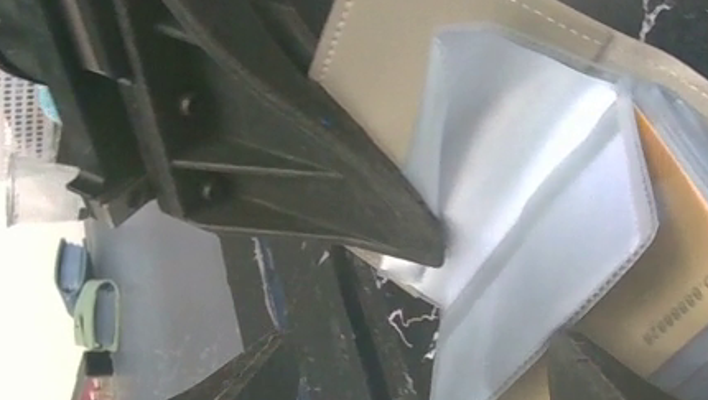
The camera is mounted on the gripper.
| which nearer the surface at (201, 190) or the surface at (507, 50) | The surface at (507, 50). |
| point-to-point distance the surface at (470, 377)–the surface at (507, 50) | 7.7 centimeters. |
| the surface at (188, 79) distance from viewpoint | 19.5 centimeters. |
